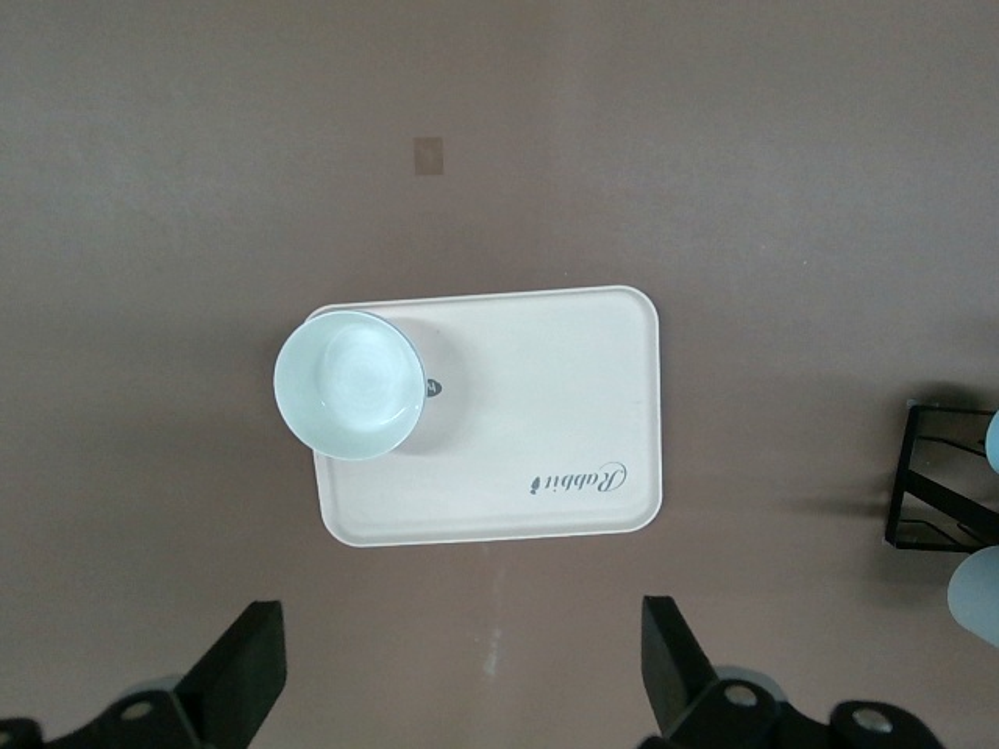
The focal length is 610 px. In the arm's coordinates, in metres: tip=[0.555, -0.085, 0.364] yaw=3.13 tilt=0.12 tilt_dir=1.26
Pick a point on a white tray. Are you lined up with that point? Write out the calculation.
White tray: pixel (536, 443)
Spot straight below the gripper: (507, 365)
Error right in the picture ≈ 0.024 m
Error up in the picture ≈ -0.071 m
Picture right, in the arm's axes = (cos(yaw), sin(yaw)) = (cos(3.13), sin(3.13)) = (-1.000, 0.012)
Picture up, in the arm's axes = (-sin(yaw), cos(yaw)) = (-0.012, -1.000)
Move = error right * picture right + error up * picture up = 0.024 * (-1.000, 0.012) + (-0.071) * (-0.012, -1.000) = (-0.023, 0.071) m
New position = tip + move = (0.555, -0.085) + (-0.023, 0.071) = (0.532, -0.014) m
Length of the move = sqrt((-0.023)^2 + 0.071^2) = 0.075 m
Lined up (within 0.02 m)? 0.075 >= 0.02, so no
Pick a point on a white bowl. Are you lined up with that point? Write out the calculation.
White bowl: pixel (348, 370)
Spot straight below the gripper: (507, 365)
Error right in the picture ≈ -0.136 m
Error up in the picture ≈ 0.001 m
Picture right, in the arm's axes = (cos(yaw), sin(yaw)) = (cos(3.13), sin(3.13)) = (-1.000, 0.012)
Picture up, in the arm's axes = (-sin(yaw), cos(yaw)) = (-0.012, -1.000)
Move = error right * picture right + error up * picture up = -0.136 * (-1.000, 0.012) + 0.001 * (-0.012, -1.000) = (0.136, -0.003) m
New position = tip + move = (0.555, -0.085) + (0.136, -0.003) = (0.691, -0.088) m
Length of the move = sqrt(0.136^2 + (-0.003)^2) = 0.136 m
Lined up (within 0.02 m)? 0.136 >= 0.02, so no
